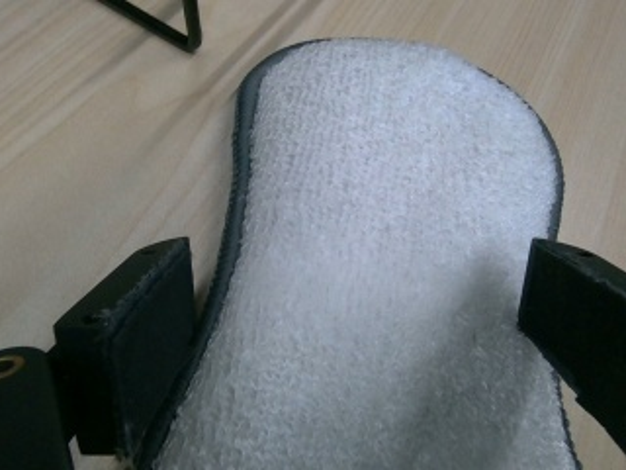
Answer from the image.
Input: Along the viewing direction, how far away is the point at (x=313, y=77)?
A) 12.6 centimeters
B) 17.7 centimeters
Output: A)
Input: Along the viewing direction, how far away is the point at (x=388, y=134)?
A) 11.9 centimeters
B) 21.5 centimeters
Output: A)
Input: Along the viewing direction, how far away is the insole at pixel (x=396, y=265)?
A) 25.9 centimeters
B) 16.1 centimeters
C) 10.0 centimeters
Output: C)
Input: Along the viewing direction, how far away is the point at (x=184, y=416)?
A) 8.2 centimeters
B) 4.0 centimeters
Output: A)
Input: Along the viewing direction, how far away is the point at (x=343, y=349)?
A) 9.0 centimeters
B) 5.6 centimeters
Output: A)
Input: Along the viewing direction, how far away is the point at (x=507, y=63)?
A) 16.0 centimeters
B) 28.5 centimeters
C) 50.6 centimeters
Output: A)
